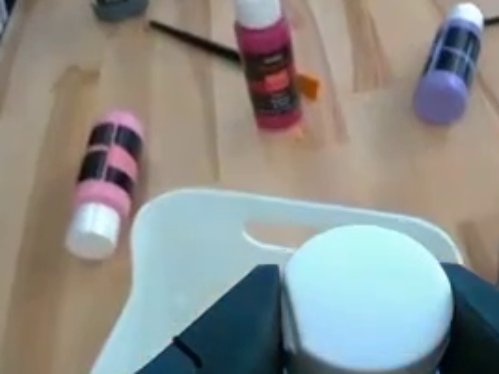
If a divider is placed between the red bottle @ (263, 49) and the pink-banded bottle @ (105, 181), on which side of it in the image does the red bottle @ (263, 49) end up, right or left? Answer: Right.
After turning the printed photo 180 degrees, which side of the pink-banded bottle @ (105, 181) is the red bottle @ (263, 49) on, right or left? Answer: Left.
For someone facing the lens head-on, which arm, right or left, would have to reach across their body to touch the purple bottle @ (445, 64)? Answer: Right.
If something struck the purple bottle @ (445, 64) on its right as seen in the photo, would the purple bottle @ (445, 64) move toward the edge or the middle of the frame? Answer: The middle.
